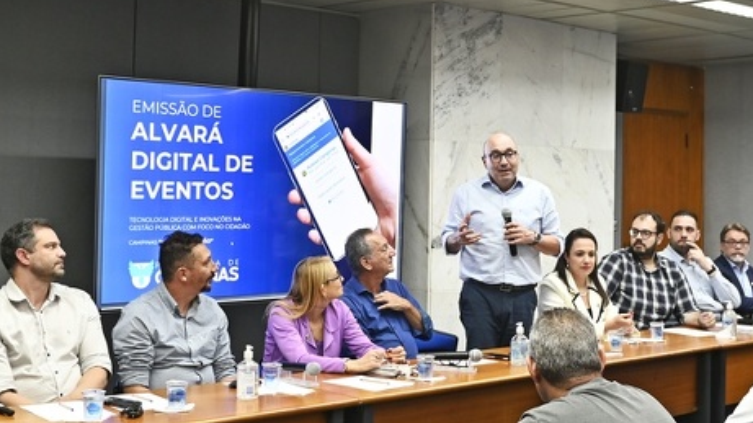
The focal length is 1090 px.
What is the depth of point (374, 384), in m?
4.406
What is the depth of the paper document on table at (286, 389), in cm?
419.9
